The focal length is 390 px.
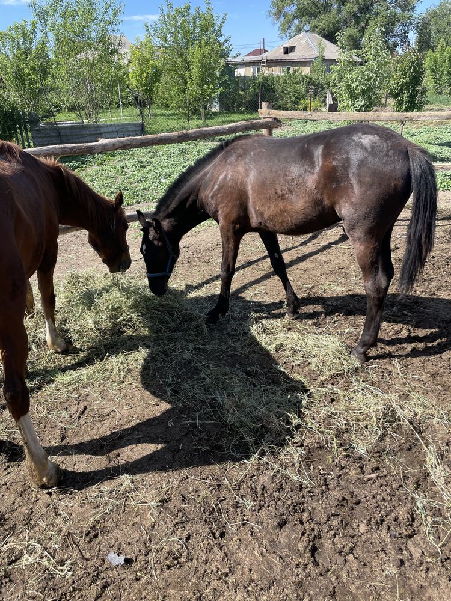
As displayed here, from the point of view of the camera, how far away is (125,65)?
778 inches

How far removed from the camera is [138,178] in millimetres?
9953

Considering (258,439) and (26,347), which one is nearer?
(26,347)

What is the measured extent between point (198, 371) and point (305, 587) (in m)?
1.81

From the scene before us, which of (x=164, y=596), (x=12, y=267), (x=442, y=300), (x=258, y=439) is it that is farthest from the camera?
(x=442, y=300)

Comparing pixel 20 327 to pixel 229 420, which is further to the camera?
pixel 229 420

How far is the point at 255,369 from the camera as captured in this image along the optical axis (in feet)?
10.9

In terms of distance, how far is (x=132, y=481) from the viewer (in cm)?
236

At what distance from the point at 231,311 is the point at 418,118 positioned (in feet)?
20.2

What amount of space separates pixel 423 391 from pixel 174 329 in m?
2.29

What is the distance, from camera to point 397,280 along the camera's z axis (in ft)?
15.4

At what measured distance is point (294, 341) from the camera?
12.0 feet

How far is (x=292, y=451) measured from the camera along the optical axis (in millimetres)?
2529

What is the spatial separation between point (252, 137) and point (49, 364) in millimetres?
2933

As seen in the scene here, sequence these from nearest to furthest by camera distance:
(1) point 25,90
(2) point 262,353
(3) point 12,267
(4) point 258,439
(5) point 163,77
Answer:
(3) point 12,267 < (4) point 258,439 < (2) point 262,353 < (1) point 25,90 < (5) point 163,77

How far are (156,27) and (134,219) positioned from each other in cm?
2101

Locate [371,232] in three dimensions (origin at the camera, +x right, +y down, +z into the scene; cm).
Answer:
(113, -53, 304)

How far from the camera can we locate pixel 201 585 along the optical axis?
5.95 feet

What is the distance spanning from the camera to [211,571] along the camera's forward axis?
1874mm

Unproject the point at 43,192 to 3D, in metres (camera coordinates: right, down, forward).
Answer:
(-1.45, -0.86, 3.14)

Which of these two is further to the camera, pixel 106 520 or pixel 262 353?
pixel 262 353

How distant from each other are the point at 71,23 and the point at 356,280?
61.5 ft

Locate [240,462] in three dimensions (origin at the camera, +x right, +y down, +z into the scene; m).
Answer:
(0.10, 1.02, 2.46)
